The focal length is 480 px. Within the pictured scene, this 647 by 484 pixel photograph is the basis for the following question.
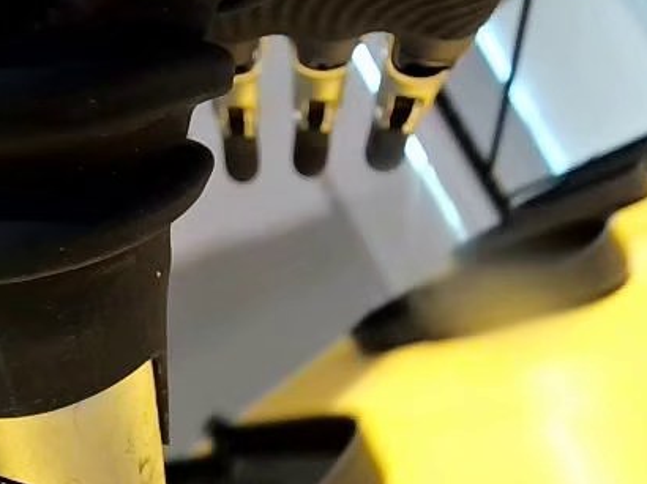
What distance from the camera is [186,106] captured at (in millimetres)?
60

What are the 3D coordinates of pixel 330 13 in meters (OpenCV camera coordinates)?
(0.001, -0.041, 0.085)

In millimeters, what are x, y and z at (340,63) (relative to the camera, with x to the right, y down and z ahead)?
(4, -53, 142)

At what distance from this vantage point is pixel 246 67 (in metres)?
0.13

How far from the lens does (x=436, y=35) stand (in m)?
0.10

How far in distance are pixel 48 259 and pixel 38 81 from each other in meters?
0.02

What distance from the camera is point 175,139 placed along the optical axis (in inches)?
2.49

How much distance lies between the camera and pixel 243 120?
0.521 ft

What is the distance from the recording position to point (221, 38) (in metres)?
0.08

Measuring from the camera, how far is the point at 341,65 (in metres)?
0.14

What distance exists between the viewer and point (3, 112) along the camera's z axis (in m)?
0.04

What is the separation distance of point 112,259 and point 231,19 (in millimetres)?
46

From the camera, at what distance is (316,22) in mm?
88

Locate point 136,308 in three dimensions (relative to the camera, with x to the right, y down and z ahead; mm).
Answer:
(-28, 10, 68)
